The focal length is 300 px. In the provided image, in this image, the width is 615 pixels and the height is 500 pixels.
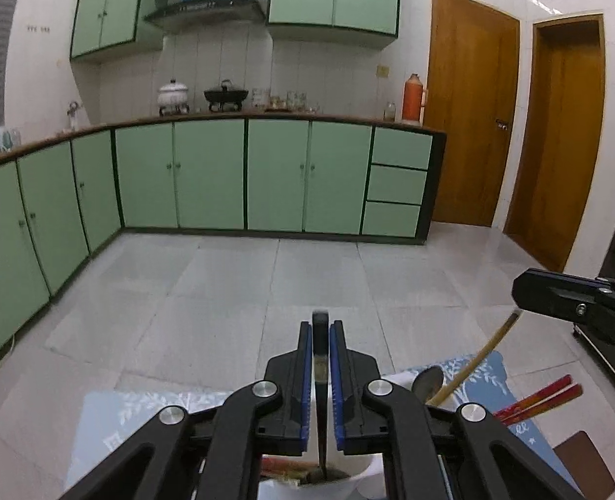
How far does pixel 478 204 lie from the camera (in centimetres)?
237.5

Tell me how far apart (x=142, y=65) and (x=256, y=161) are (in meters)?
1.413

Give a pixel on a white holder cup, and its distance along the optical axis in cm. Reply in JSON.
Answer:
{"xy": [314, 493], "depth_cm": 15.2}

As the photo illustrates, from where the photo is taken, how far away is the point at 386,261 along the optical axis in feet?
5.683

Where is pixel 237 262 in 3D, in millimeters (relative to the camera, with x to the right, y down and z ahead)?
(-384, 70, 1624)

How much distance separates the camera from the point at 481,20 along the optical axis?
5.286ft

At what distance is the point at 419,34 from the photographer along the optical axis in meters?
1.736

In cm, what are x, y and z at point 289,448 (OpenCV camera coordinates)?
(-0.5, 5.2, 6.7)

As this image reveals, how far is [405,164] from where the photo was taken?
1.690 metres

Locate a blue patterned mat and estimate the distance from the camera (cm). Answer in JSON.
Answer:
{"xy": [133, 414], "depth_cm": 27.3}

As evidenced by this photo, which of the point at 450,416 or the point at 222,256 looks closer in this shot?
the point at 450,416

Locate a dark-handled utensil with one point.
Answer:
(321, 409)

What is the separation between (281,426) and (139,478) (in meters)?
0.042

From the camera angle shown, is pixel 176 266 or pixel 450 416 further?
pixel 176 266

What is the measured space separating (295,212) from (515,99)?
2152mm

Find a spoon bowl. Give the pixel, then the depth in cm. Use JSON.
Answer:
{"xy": [427, 382], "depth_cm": 21.3}

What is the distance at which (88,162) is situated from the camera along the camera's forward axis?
136.9cm

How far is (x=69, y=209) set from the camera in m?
1.234

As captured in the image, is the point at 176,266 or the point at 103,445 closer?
the point at 103,445

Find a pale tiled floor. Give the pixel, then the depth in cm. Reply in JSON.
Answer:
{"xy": [270, 290], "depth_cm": 141.2}

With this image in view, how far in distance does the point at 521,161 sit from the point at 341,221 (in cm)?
172.1

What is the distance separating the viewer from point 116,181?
1.701m
